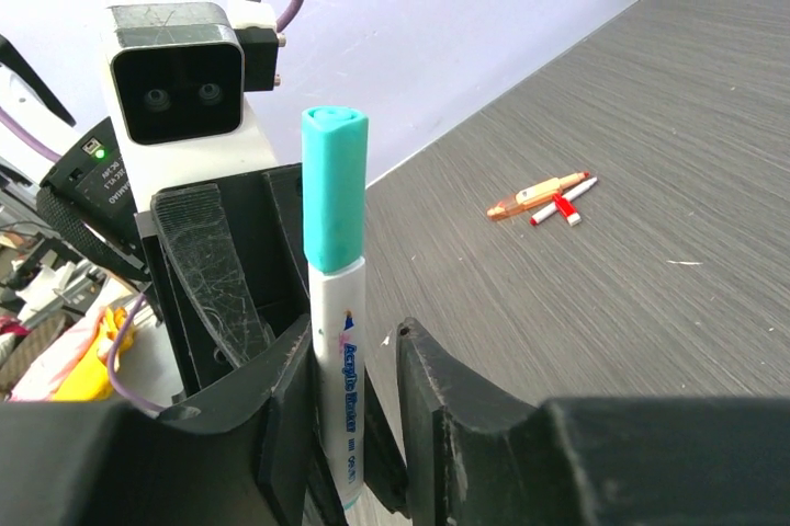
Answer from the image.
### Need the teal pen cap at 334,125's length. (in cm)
That's around 3.2 cm.

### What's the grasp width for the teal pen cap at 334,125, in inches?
The teal pen cap at 334,125: about 0.5 in.

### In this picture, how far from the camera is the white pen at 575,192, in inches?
The depth is 19.9 in.

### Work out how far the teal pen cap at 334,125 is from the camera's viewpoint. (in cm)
The camera is 8.2 cm from the teal pen cap at 334,125.

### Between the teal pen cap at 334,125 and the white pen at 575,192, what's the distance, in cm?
48.5 cm

